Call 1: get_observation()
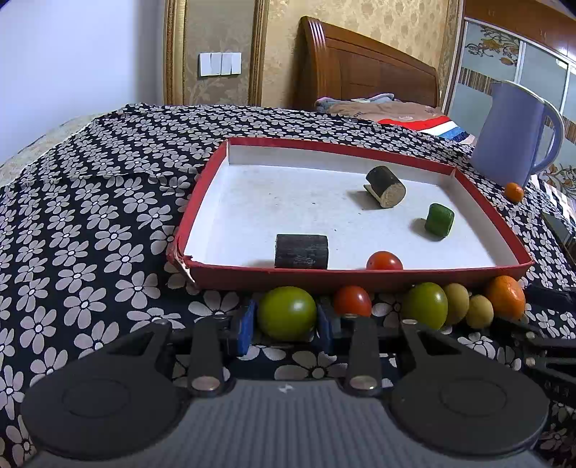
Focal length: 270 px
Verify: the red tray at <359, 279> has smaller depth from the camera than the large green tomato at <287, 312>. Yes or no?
No.
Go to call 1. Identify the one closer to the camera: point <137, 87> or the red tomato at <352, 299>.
The red tomato at <352, 299>.
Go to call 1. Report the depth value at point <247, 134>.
42.3 centimeters.
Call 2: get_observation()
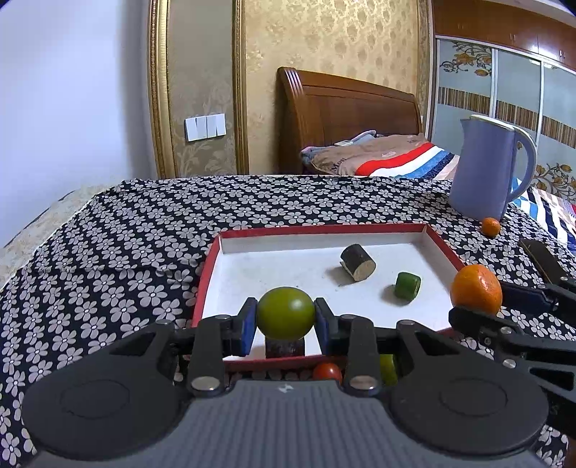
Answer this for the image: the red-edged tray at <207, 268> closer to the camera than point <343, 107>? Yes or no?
Yes.
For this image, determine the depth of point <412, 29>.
186.1 centimeters.
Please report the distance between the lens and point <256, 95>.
110.4 centimeters.
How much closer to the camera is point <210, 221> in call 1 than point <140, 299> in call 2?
6.6 centimeters.
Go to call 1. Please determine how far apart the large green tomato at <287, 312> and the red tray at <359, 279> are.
5.5 centimeters.
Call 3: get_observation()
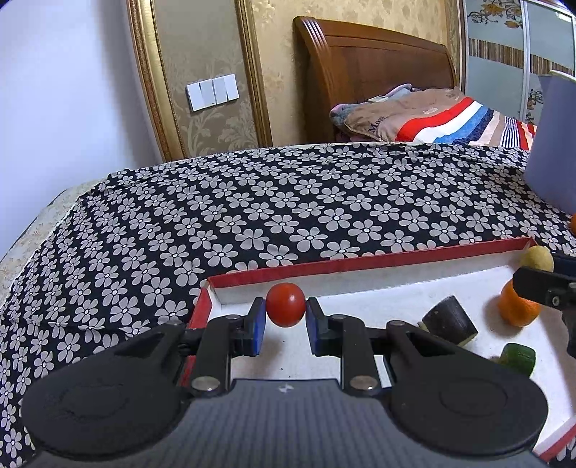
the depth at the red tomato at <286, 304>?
13.7 centimeters.
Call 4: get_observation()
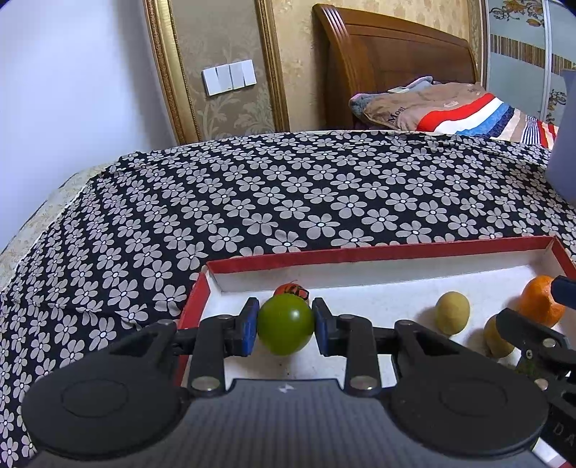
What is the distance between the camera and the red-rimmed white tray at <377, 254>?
18.1 centimeters.
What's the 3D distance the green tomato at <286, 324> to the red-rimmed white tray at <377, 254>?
8.8 centimeters.
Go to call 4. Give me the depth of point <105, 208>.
36.8 centimeters.
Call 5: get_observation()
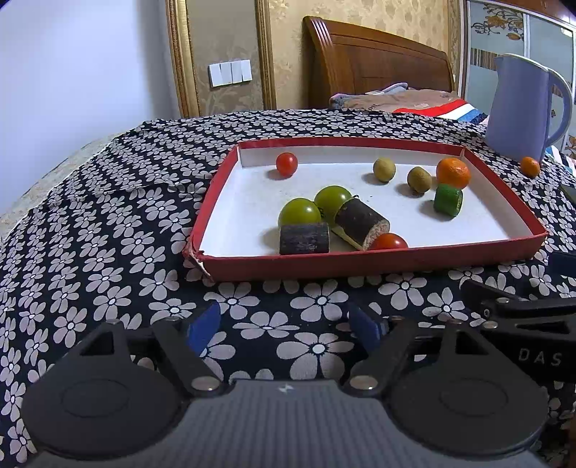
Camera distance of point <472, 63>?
220.7 centimeters.
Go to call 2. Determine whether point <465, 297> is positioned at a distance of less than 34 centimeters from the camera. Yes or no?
Yes.
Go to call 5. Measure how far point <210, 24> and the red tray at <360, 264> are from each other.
101.1 centimeters.
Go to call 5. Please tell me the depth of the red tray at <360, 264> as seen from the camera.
17.5 centimeters.
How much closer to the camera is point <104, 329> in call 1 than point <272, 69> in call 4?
66.2 centimeters.
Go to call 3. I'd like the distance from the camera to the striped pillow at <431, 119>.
92.7 centimeters.
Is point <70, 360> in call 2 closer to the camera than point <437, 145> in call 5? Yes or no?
Yes.
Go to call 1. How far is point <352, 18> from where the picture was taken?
110.0 centimeters.
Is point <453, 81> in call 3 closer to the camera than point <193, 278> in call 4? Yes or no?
No.
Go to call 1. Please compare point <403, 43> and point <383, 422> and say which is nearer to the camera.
Point <383, 422>.
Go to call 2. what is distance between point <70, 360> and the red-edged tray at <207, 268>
19.9 centimeters.
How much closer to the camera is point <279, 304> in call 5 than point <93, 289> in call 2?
12.0 centimeters.
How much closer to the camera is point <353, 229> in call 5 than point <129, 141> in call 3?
53.7 centimeters.
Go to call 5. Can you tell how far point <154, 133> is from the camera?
52.8 centimeters.
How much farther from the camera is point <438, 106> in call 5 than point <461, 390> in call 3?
115.2 centimeters.
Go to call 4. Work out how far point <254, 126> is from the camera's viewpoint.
88.2 centimeters.
